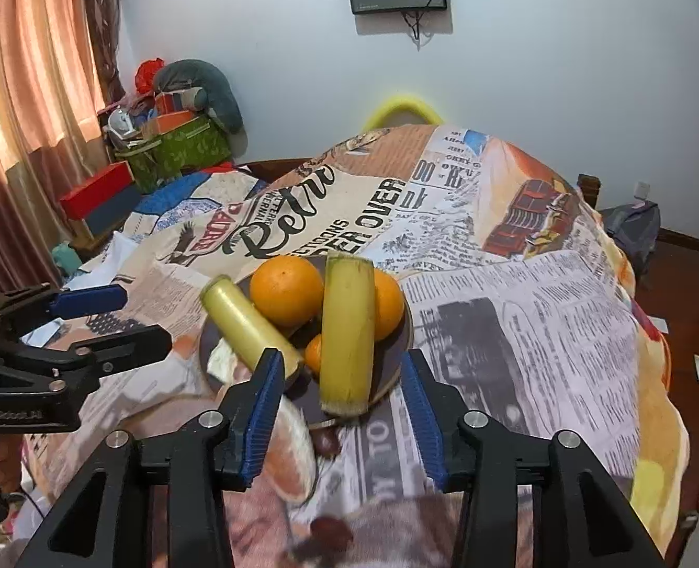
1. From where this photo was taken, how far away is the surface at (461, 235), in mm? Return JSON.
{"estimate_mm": 389}
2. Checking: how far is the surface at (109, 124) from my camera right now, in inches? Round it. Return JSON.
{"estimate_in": 52}
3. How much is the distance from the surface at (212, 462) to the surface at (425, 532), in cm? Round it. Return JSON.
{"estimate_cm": 16}
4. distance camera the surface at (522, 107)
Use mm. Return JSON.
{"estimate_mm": 1104}
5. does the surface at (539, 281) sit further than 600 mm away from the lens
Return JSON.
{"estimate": false}
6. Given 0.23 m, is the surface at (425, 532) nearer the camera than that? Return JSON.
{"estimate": true}
